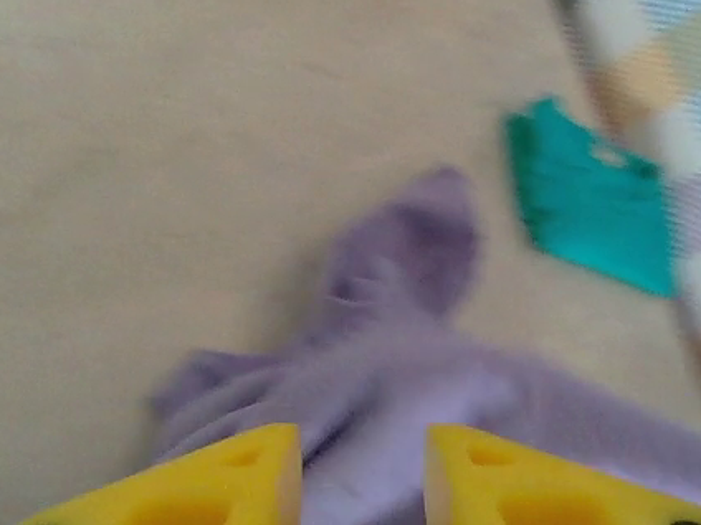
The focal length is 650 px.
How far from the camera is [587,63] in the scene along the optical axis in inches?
32.61

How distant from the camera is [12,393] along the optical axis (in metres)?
0.300

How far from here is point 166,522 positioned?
0.074m

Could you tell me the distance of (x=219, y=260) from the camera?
38.7 centimetres

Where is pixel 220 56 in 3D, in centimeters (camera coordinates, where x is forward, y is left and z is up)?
(43.8, 8.9, 14.2)

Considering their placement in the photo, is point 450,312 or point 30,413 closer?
point 30,413

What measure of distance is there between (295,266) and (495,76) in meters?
0.346

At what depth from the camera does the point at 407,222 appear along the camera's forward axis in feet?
1.458

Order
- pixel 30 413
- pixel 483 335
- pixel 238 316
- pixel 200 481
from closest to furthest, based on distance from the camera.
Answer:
pixel 200 481 → pixel 30 413 → pixel 238 316 → pixel 483 335

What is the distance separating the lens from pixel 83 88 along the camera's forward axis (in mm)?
369

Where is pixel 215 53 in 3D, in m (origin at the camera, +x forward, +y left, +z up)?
(0.436, 0.092, 0.143)

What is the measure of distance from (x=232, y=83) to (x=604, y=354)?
0.404 m

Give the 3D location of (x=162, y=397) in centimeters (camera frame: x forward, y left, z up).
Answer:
(33.4, 9.4, -6.7)

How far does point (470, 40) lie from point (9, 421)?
531mm

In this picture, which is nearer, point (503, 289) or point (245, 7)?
point (245, 7)

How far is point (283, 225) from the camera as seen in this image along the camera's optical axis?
0.423m

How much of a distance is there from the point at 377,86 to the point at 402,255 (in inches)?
6.30

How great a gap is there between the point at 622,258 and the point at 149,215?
455mm

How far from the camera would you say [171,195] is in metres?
0.382

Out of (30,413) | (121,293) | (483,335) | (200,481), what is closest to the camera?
(200,481)

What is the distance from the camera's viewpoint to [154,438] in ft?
1.089

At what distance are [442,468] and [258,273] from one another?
0.326 m

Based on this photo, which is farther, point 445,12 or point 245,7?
point 445,12
